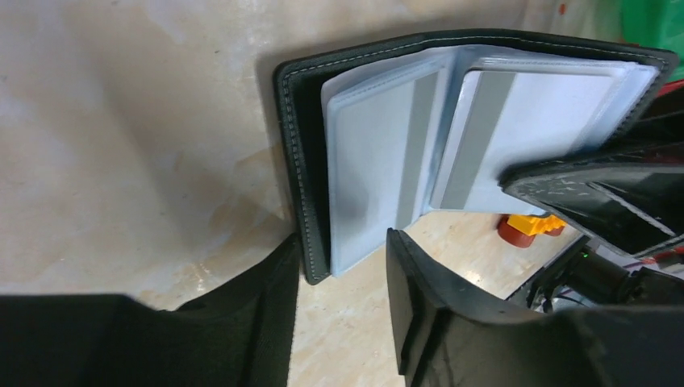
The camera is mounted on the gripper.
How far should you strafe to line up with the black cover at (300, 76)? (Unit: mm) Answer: left 15
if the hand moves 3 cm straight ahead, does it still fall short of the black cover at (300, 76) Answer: nope
